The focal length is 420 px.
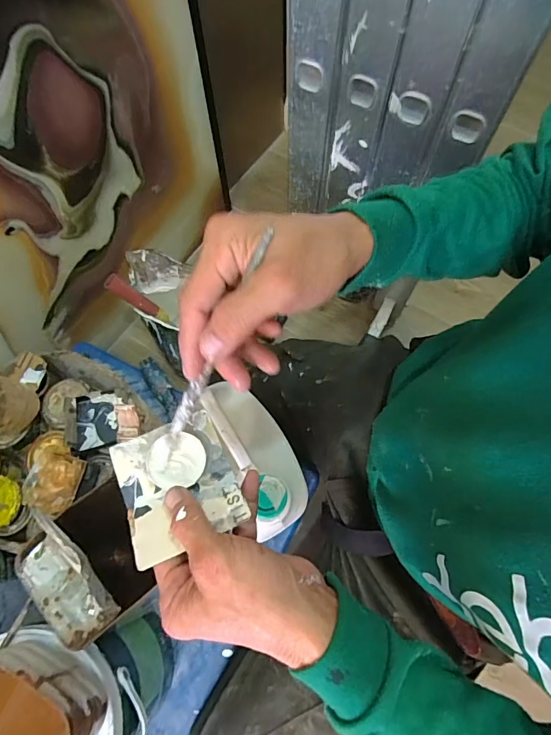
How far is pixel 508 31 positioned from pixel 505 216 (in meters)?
0.20

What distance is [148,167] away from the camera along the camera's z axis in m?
0.69

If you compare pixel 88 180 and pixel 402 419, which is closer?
pixel 402 419

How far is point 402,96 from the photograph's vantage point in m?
0.47

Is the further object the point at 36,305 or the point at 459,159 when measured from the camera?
the point at 36,305

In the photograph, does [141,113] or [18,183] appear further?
[141,113]

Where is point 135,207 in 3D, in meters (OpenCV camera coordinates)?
(-0.235, -0.268, 0.705)

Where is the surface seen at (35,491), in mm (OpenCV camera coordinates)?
(-287, 148, 503)

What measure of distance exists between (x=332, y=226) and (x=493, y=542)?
22.4 centimetres

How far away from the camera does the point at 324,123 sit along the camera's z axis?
55.1 cm

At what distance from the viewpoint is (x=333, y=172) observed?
2.016ft

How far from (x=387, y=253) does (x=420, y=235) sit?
28 mm

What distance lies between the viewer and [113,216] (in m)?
0.68

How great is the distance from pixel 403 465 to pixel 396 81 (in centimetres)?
41.1

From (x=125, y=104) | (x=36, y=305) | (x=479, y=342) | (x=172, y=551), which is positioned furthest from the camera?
(x=36, y=305)

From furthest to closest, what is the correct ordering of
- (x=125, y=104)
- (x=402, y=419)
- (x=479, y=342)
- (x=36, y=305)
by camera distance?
1. (x=36, y=305)
2. (x=125, y=104)
3. (x=402, y=419)
4. (x=479, y=342)

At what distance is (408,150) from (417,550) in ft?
1.52

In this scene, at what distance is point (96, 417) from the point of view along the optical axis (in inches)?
22.65

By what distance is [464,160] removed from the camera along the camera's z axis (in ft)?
1.62

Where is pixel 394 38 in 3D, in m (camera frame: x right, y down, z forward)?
(0.121, -0.333, 0.426)

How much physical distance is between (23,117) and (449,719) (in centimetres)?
66.0

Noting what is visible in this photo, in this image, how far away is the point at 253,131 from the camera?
3.697ft

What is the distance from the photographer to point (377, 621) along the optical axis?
0.851 ft
